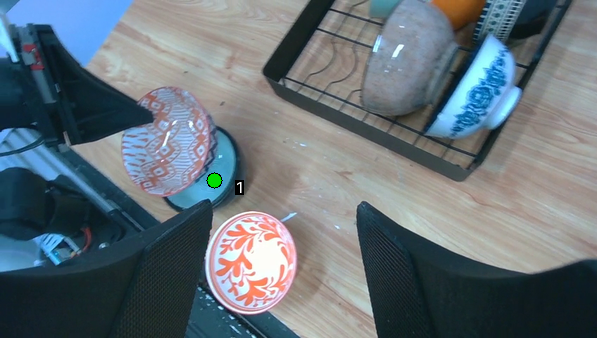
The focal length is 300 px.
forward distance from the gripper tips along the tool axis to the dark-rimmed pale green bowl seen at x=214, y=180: 16.1 cm.
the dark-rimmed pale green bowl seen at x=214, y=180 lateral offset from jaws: Left: 10.1 cm.
